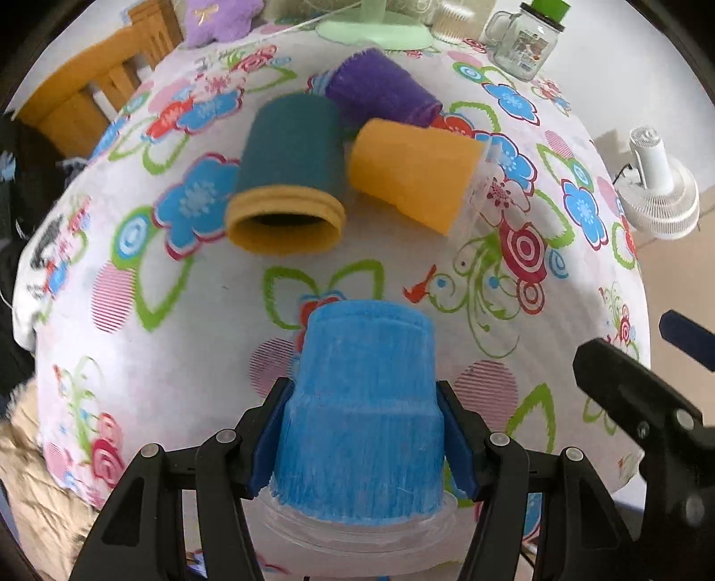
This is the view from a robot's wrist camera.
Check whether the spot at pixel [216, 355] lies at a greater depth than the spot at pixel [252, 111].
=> no
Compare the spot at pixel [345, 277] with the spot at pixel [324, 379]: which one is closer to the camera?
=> spot at pixel [324, 379]
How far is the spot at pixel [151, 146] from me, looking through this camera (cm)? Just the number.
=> 17.9
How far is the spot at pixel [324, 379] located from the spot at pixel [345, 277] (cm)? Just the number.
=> 9.5
